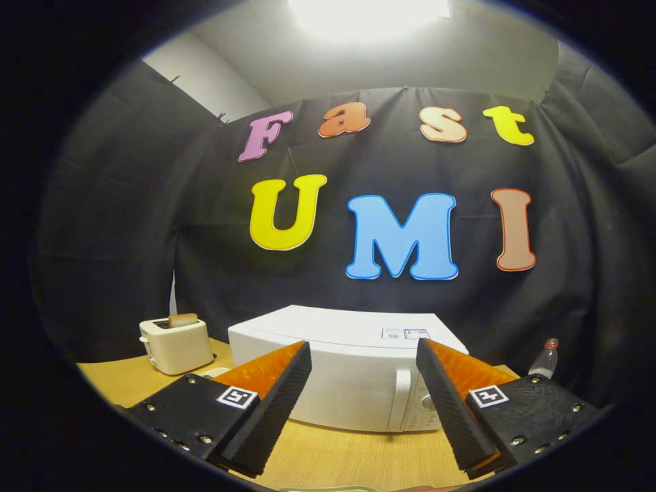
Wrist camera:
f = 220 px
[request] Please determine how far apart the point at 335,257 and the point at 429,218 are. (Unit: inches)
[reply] around 12.5 inches
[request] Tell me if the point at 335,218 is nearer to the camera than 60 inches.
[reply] yes
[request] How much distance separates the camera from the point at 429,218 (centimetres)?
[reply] around 59.9 centimetres
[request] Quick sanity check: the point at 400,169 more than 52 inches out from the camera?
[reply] no
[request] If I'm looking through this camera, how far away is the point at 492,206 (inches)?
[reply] around 20.9 inches
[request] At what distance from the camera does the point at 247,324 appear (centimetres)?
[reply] around 39.1 centimetres
